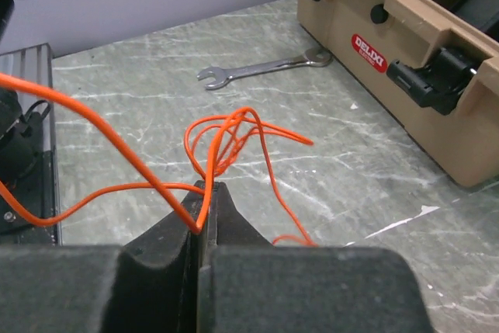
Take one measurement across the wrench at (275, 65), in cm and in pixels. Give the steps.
Actual size: about 20.1 cm
Edge pixels: (214, 77), (331, 56)
Size in pixels = sqrt((331 - 214)^2 + (77 - 56)^2) = 119 px
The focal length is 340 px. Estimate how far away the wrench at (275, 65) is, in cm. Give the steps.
Depth = focal length * actual size / size in pixels = 340 * 20.1 / 119 = 57.4 cm
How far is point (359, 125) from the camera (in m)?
0.478
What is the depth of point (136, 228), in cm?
40.2
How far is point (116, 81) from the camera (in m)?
0.572
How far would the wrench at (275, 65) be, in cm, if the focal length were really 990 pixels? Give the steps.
Depth = focal length * actual size / size in pixels = 990 * 20.1 / 119 = 167.2 cm
